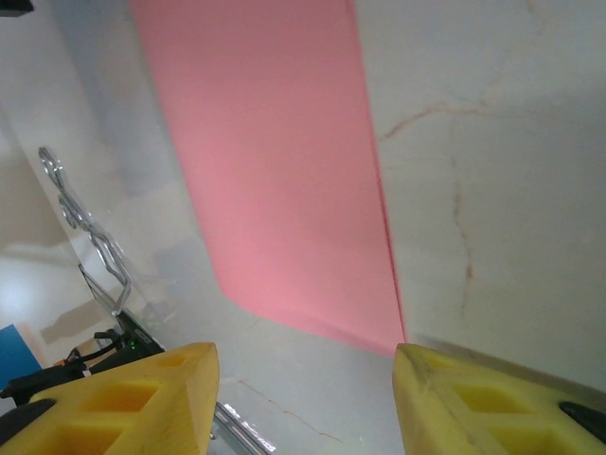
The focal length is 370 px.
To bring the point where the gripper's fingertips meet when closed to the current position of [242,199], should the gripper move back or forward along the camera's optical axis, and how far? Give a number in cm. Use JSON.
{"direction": "forward", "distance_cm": 4.2}

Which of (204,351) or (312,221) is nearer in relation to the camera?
(204,351)

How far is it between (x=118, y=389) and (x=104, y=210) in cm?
28.4

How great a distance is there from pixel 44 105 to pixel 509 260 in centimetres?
37.6

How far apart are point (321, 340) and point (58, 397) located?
0.090 metres

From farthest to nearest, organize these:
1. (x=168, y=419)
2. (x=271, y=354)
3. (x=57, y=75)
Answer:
(x=57, y=75) → (x=271, y=354) → (x=168, y=419)

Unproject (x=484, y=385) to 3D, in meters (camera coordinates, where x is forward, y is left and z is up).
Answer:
(0.071, -0.035, -0.030)

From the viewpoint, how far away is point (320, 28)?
0.081 metres

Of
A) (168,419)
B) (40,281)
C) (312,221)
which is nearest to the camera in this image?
(168,419)

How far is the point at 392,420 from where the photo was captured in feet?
0.414

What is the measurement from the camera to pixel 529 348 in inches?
3.02

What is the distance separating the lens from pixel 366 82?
0.078m

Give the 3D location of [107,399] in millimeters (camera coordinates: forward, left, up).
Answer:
(70, 37, -33)

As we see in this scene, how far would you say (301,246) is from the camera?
122 millimetres

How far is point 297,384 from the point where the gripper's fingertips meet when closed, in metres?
0.088

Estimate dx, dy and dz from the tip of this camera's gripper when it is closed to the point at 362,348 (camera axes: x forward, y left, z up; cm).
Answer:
(2.8, -1.9, -0.6)

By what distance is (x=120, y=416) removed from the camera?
60mm

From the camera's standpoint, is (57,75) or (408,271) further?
(57,75)

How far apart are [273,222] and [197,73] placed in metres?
0.055

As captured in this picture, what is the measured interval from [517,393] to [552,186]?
0.038 m

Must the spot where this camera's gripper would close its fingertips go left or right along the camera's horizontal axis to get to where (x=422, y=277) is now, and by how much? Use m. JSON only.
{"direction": "right", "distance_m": 0.028}

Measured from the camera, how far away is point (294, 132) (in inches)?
3.97

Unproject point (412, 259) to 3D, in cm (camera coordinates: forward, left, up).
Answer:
(9.0, -2.7, -0.8)

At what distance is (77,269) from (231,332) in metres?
0.587

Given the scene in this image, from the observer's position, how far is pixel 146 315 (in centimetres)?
38.6

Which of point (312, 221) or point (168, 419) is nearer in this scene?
point (168, 419)

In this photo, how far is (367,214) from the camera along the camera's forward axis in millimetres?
94
